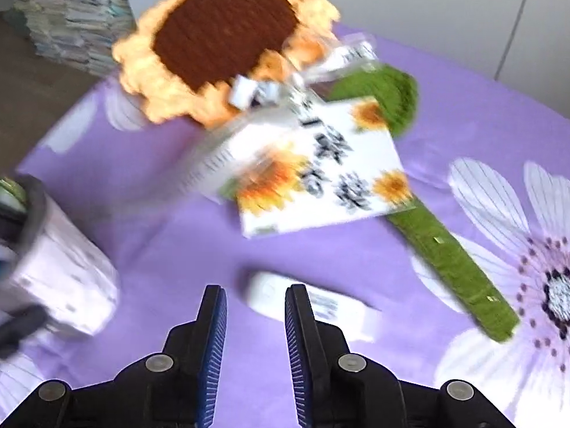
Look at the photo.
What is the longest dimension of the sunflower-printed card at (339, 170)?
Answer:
about 4.1 in
